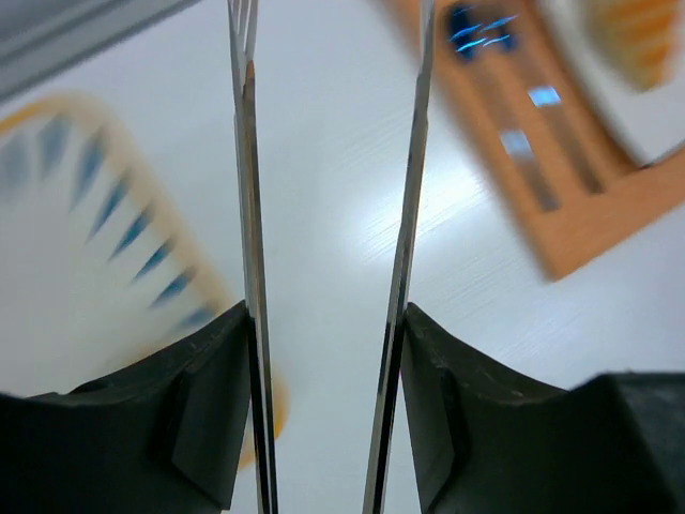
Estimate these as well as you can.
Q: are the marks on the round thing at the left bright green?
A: no, they're blue
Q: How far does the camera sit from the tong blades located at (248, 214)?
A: 37.3 cm
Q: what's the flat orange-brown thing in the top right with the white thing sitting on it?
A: it looks like a tray or board.
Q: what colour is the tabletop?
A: the tabletop is white, maybe a bit greyish.
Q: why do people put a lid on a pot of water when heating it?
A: so it boils faster
